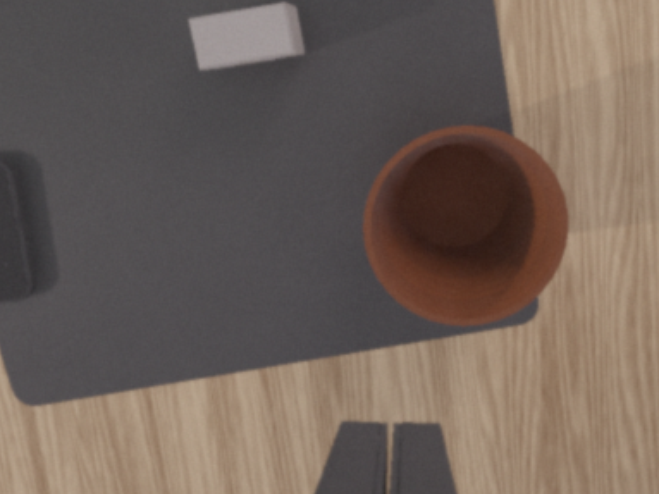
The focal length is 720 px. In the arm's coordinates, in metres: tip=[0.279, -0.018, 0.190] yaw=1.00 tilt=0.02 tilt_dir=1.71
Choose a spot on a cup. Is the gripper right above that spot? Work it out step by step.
Cup: pixel (465, 226)
Spot straight below the gripper: (401, 179)
Offset right in the picture ~ 0.033 m
Offset up in the picture ~ -0.027 m
Picture right, in the arm's axes = (cos(yaw), sin(yaw)) = (cos(1.00), sin(1.00)) = (0.540, 0.841)
Picture up, in the arm's axes = (-sin(yaw), cos(yaw)) = (-0.841, 0.540)
Move = offset right * picture right + offset up * picture up = 0.033 * (0.540, 0.841) + (-0.027) * (-0.841, 0.540) = (0.041, 0.013) m
New position = tip + move = (0.279, -0.018) + (0.041, 0.013) = (0.320, -0.005) m
Distance to move = sqrt(0.041**2 + 0.013**2) = 0.043 m
Lined up (within 0.02 m)? 0.043 >= 0.02, so no
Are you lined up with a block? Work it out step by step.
Block: pixel (246, 37)
Spot straight below the gripper: (401, 179)
Offset right in the picture ~ -0.071 m
Offset up in the picture ~ 0.066 m
Picture right, in the arm's axes = (cos(yaw), sin(yaw)) = (cos(1.00), sin(1.00)) = (0.540, 0.841)
Picture up, in the arm's axes = (-sin(yaw), cos(yaw)) = (-0.841, 0.540)
Move = offset right * picture right + offset up * picture up = -0.071 * (0.540, 0.841) + 0.066 * (-0.841, 0.540) = (-0.094, -0.024) m
New position = tip + move = (0.279, -0.018) + (-0.094, -0.024) = (0.185, -0.042) m
Distance to move = sqrt((-0.094)**2 + (-0.024)**2) = 0.097 m
Lined up (within 0.02 m)? 0.097 >= 0.02, so no
